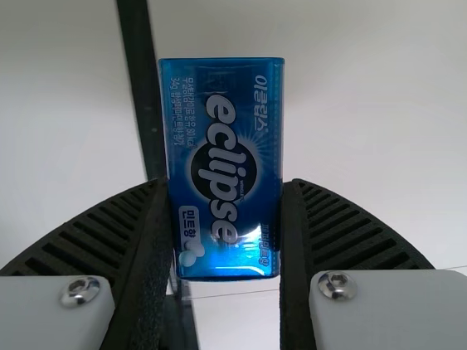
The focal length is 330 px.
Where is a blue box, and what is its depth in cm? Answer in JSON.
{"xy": [221, 103], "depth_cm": 9.7}
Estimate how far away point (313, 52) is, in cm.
20.2
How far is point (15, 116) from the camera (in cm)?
19.8
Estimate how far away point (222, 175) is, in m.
0.10
